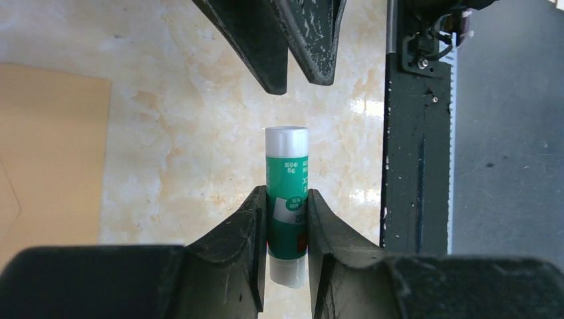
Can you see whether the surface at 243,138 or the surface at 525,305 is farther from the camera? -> The surface at 243,138
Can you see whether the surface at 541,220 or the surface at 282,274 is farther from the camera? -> The surface at 541,220
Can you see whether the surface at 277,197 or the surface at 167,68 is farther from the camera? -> The surface at 167,68
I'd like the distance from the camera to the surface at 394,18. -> 37.7 centimetres
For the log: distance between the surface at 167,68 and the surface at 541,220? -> 65.7 centimetres
